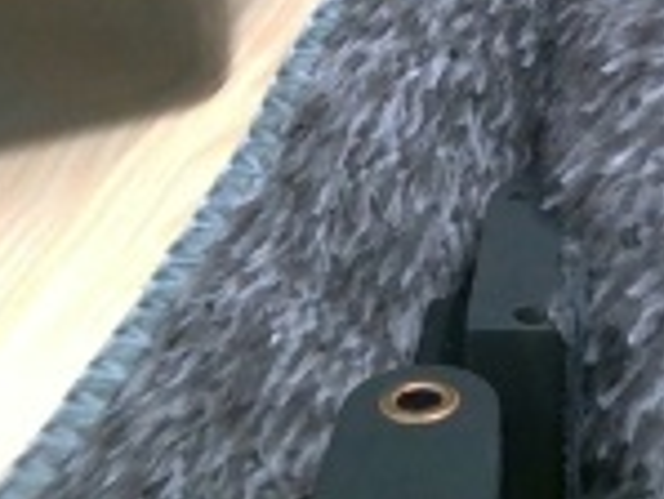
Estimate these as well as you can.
Prompt: From the camera, how far is pixel (287, 434)?
Response: Maybe 97 millimetres.

Prompt: From the camera, how far is the cloth seen at (630, 11)?
Response: Maybe 87 millimetres.

Prompt: From the camera, how far is pixel (519, 162)?
Response: Maybe 97 millimetres.

